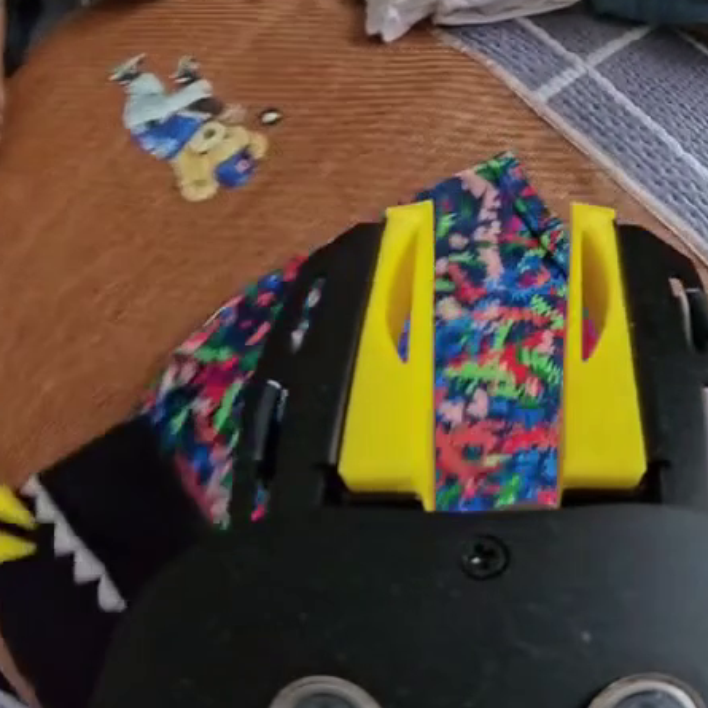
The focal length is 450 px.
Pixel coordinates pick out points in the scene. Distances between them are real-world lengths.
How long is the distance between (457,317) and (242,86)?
31.4cm

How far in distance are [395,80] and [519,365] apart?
0.976 ft

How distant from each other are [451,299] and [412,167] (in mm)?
125

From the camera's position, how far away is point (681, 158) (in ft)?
1.112

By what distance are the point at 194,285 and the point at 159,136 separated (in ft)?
0.533

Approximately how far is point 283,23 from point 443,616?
542mm

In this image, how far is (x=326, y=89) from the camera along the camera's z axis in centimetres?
39.5

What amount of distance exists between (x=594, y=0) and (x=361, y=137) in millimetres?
339

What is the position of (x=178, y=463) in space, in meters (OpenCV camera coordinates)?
(-0.132, 0.084, 0.337)

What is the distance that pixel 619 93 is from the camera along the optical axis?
35.6 cm

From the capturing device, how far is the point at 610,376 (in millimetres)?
69

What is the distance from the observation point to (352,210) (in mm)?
369

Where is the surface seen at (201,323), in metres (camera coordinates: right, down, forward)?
(-0.123, -0.019, 0.365)

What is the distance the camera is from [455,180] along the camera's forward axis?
0.361 m

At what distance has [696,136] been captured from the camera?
340mm

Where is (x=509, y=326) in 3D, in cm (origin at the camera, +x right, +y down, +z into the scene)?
(12.0, -1.9, 33.8)

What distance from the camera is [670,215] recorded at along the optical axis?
0.332 m

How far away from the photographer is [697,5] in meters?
0.299
